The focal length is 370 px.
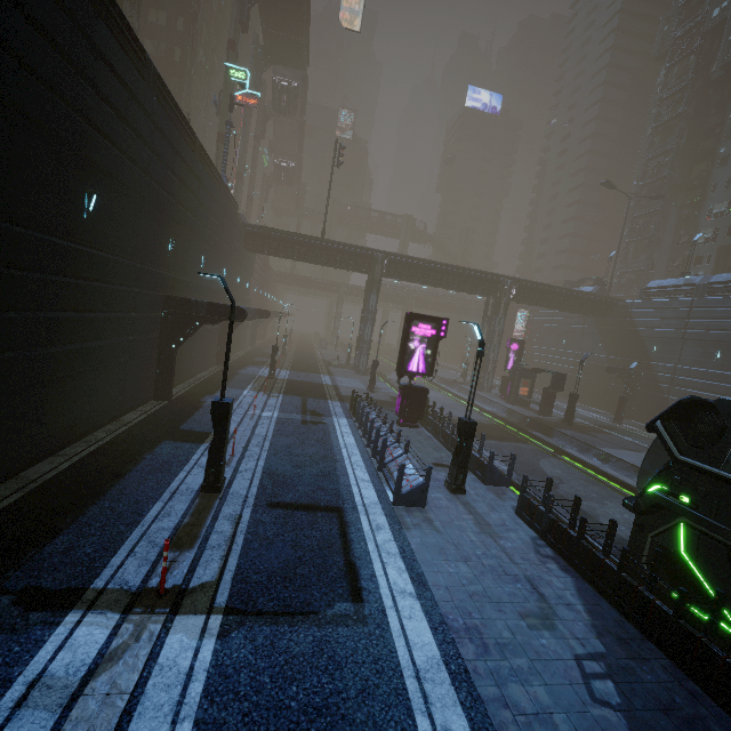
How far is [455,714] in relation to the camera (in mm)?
5004

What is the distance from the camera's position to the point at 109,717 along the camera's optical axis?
4.29m

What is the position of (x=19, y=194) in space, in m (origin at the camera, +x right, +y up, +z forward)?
(-7.69, 3.80, 8.13)

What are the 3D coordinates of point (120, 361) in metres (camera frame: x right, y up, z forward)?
(-9.27, 0.15, 13.83)

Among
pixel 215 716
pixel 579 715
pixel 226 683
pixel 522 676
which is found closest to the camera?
pixel 215 716

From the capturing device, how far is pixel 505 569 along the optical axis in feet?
27.8

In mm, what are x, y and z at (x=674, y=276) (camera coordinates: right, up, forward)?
(41077, 11769, 48594)

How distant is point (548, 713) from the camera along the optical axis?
5.23m

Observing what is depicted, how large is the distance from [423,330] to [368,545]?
12.6 meters

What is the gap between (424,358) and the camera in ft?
63.7

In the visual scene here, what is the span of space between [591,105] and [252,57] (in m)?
62.3

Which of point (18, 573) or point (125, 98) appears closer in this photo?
point (18, 573)

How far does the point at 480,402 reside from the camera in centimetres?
3569

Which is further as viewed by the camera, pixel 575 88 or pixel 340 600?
pixel 575 88

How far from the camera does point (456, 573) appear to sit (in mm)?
8008

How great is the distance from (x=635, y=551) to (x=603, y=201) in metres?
79.7

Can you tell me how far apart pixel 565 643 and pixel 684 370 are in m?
35.3

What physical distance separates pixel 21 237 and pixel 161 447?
6881 mm

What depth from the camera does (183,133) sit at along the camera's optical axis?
56.6 ft

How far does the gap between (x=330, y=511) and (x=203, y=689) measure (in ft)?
16.8

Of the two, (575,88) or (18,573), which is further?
(575,88)

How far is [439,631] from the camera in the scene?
638 cm

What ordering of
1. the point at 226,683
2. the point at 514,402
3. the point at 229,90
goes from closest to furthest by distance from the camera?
the point at 226,683
the point at 514,402
the point at 229,90
